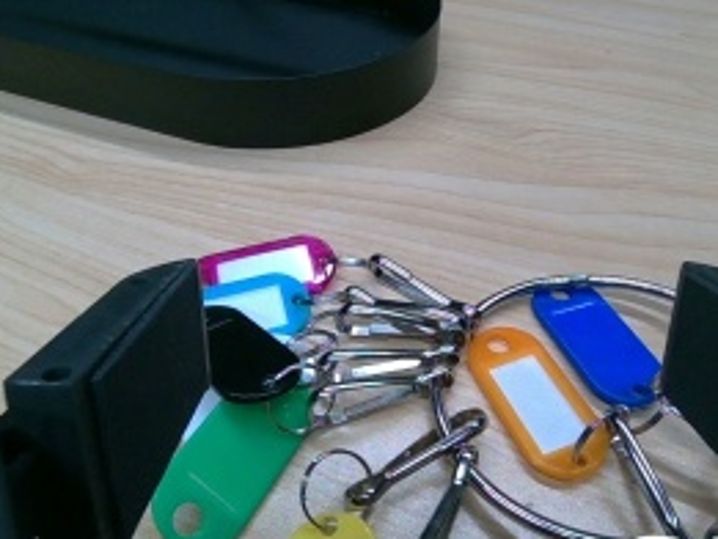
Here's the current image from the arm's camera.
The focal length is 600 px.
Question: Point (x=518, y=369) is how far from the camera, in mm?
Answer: The depth is 158 millimeters.

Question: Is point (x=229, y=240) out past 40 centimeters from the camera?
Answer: nope

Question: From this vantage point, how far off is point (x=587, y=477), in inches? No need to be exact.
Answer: Maybe 5 inches.

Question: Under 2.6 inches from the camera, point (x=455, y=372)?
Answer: nope

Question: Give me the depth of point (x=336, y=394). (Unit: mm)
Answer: The camera is 156 millimeters from point (x=336, y=394).

